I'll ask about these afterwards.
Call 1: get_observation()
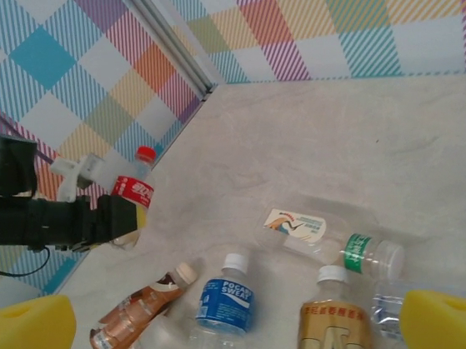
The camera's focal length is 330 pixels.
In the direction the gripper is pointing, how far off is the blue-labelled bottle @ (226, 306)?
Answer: 19.8 cm.
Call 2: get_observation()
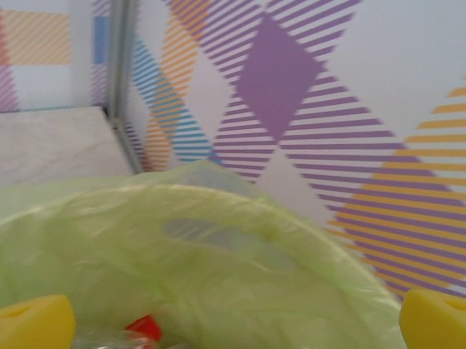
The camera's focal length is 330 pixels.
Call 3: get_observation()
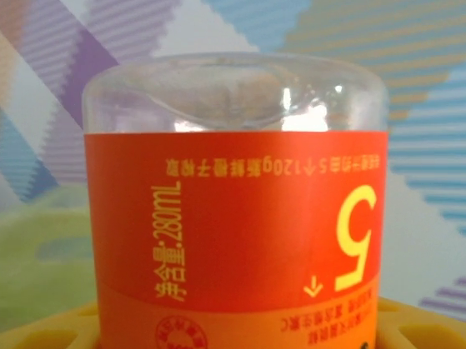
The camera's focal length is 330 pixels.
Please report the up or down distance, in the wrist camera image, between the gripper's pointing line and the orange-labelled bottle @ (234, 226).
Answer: 4.6 cm up.
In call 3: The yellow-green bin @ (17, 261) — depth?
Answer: 19.7 cm.
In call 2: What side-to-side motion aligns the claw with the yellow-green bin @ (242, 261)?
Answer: 0.6 cm to the right.
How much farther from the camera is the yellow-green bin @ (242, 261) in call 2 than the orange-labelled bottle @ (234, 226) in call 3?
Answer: 17.0 cm.
